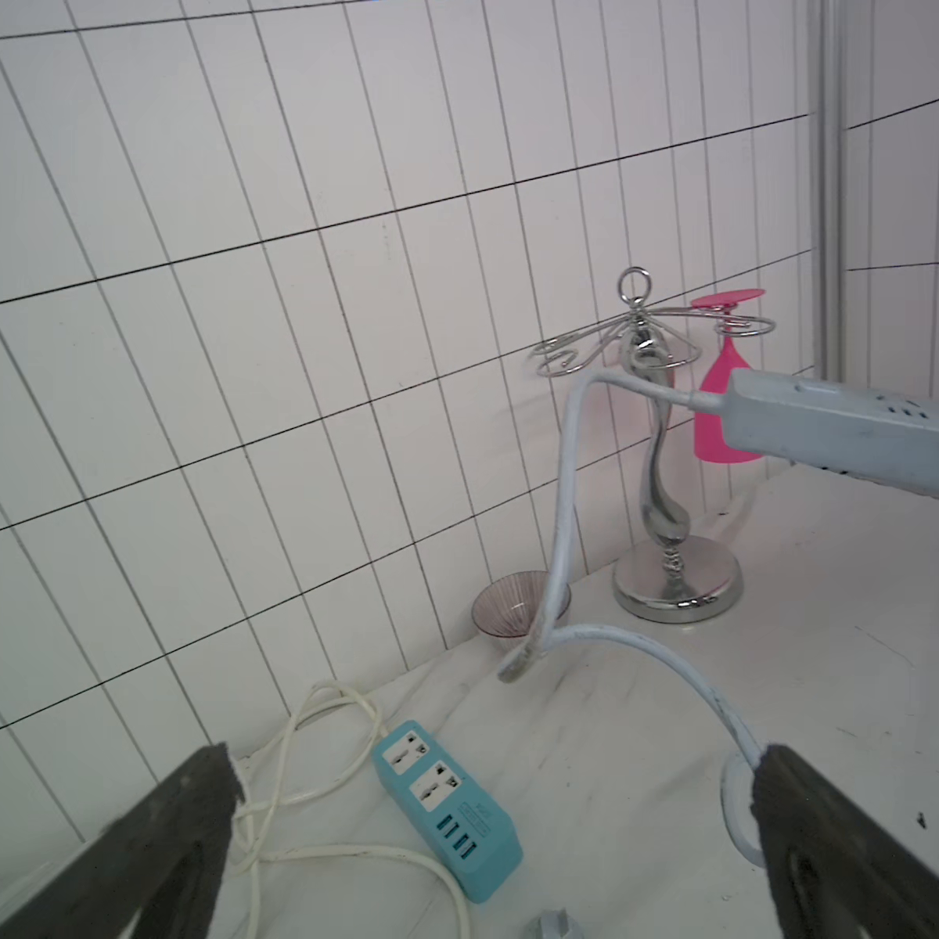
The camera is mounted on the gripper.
Q1. What's your best estimate of how long the power strip at (451,810) is?
A1. approximately 149 mm

Q2. Please tell me whether the small ribbed bowl at (509,601) or the power strip at (451,810) is farther from the camera.
A2. the small ribbed bowl

